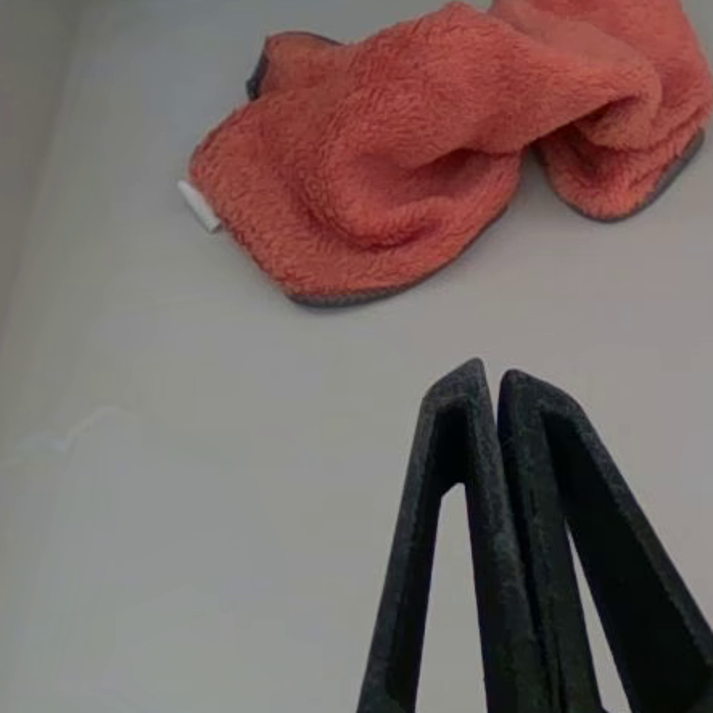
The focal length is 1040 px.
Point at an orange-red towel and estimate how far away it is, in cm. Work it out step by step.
Pixel: (356, 173)
Edge pixels: (244, 247), (510, 26)
Size in pixels = √((510 - 244)² + (247 - 26)²) = 346 px
Physical size ≈ 11.1 cm
Depth = focal length × physical size / size in pixels = 1040 × 11.1 / 346 = 33.4 cm
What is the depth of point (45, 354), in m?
0.34
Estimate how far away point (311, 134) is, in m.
0.33
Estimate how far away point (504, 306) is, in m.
0.35
